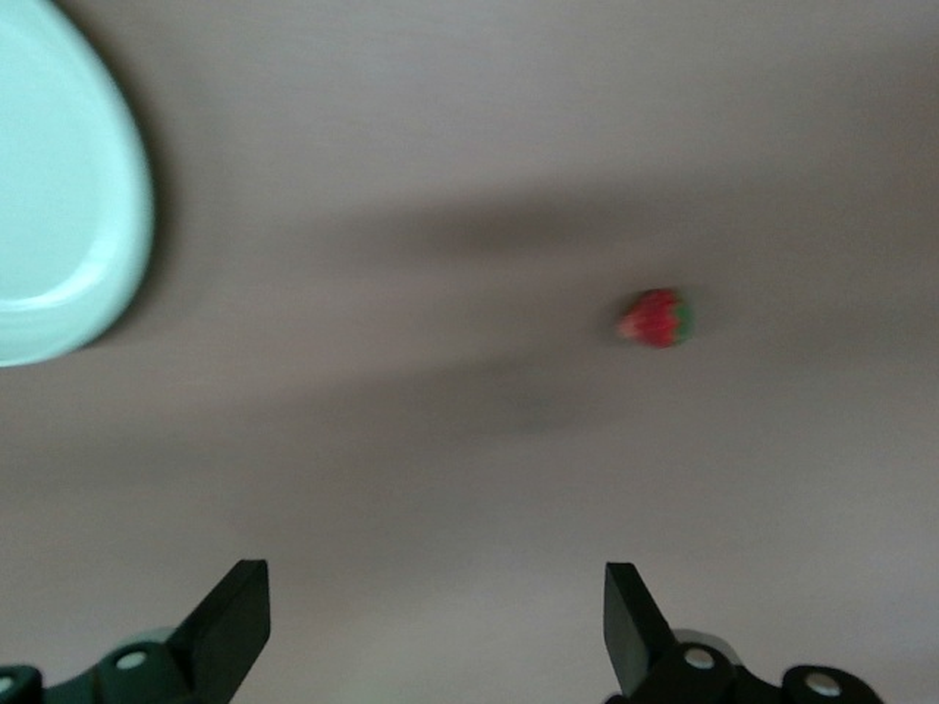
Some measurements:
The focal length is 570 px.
With depth held fixed, what translation aligns the gripper with the pale mint-green plate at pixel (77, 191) (inches)? Reply in plain English.
Move 7.2 in to the left and 5.3 in up to align with the pale mint-green plate.
How far does the pale mint-green plate lie from the point of view of this shot (inches)? Reply in plain English.
I'd say 10.8 in.
